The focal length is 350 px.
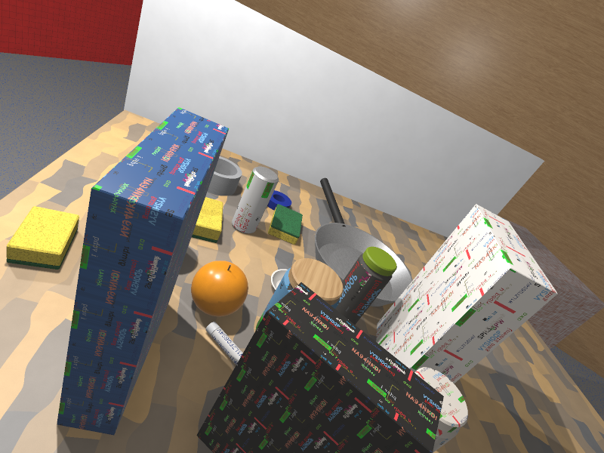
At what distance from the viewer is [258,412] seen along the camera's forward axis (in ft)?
1.040

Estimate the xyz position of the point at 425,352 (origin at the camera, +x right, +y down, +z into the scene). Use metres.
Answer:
(0.157, 0.160, 0.443)

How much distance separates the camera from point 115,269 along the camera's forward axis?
232 millimetres

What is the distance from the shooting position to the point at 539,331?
4.597ft

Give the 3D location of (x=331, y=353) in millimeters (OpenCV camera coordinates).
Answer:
(23, 99, 271)

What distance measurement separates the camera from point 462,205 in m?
1.173

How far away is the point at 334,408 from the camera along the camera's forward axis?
0.271 metres

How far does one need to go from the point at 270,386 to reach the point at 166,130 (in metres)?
0.236

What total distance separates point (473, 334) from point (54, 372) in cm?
46.8

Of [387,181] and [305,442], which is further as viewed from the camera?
[387,181]

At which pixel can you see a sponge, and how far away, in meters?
[43, 238], 0.458 meters

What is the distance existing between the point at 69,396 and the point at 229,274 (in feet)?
0.736

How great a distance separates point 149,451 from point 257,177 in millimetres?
439

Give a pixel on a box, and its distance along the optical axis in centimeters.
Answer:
[134,264], 23.0 centimeters

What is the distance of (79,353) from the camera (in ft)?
0.913

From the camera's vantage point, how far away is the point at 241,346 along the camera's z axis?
1.624 feet

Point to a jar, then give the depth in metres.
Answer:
(365, 282), 0.556 metres

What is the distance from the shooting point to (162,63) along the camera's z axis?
89.3 centimetres

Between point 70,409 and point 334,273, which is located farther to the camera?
point 334,273

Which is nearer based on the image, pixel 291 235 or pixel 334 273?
pixel 334 273
